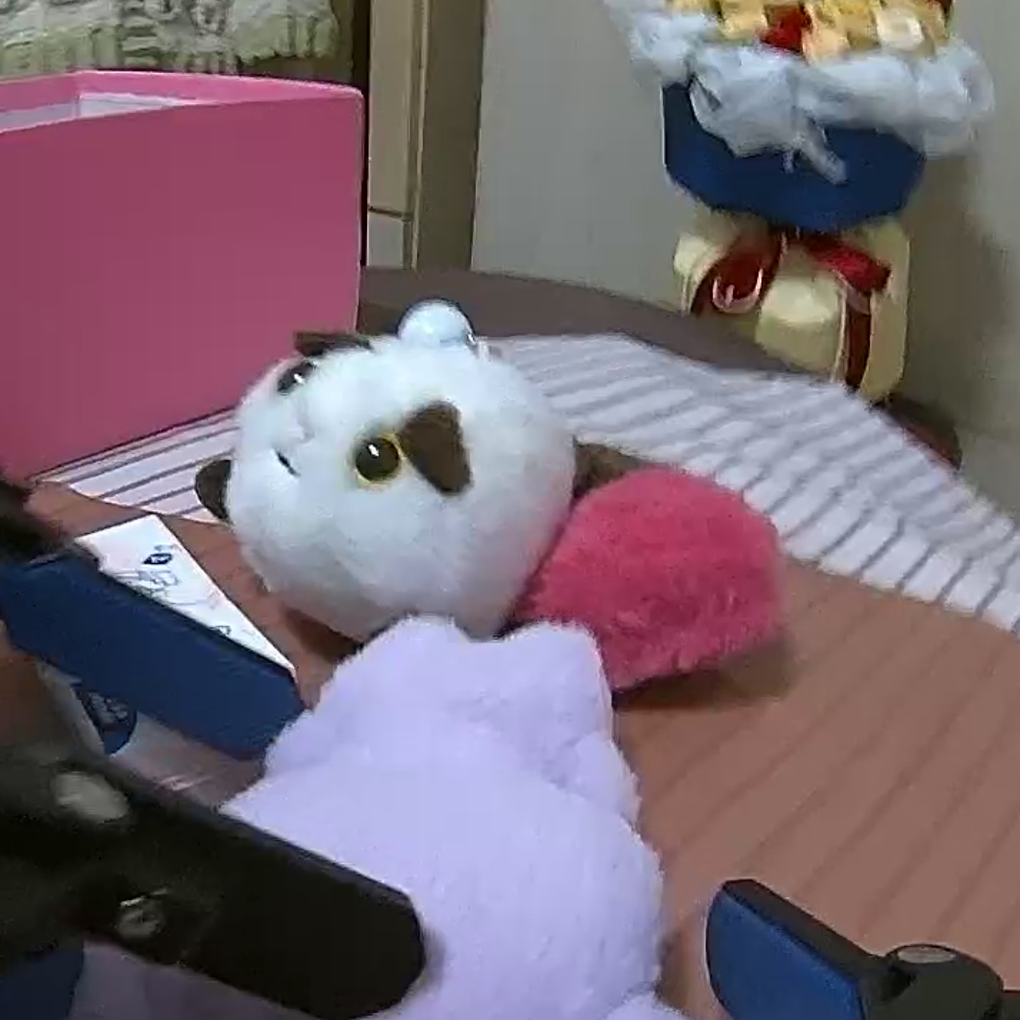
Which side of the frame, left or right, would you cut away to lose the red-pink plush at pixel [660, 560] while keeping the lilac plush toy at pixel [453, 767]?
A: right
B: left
A
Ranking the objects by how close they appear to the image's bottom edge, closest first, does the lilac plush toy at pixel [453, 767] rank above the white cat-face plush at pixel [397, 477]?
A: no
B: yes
B
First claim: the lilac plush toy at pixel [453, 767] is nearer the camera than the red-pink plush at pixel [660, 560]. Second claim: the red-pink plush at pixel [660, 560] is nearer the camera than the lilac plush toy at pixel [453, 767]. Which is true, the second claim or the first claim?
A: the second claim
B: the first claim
B
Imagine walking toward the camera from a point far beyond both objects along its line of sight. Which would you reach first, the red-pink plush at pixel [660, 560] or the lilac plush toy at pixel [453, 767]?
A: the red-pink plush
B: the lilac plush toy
A
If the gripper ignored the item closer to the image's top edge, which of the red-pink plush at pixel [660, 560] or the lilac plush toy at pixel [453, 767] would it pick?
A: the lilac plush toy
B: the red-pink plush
A
